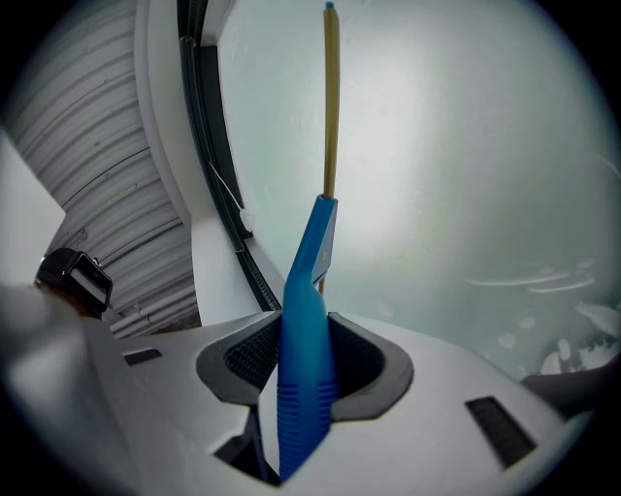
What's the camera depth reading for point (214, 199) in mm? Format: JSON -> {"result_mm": 458}
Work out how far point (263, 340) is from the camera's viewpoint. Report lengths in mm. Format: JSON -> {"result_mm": 73}
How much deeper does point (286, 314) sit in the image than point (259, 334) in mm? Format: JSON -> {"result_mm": 22}
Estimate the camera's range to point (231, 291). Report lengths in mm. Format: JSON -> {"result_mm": 553}
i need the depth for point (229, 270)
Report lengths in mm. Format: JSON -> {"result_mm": 628}
